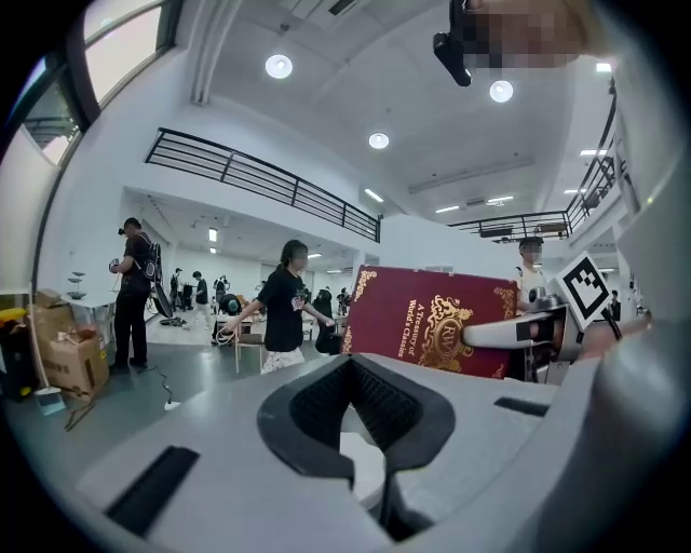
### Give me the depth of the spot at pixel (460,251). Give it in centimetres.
360.6 centimetres

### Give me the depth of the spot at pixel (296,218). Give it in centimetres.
341.1 centimetres

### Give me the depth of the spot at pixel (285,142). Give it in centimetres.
332.3 centimetres

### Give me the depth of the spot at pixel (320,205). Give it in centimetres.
410.5 centimetres

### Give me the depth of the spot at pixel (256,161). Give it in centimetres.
283.8 centimetres

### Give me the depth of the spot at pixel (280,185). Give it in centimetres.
326.7 centimetres

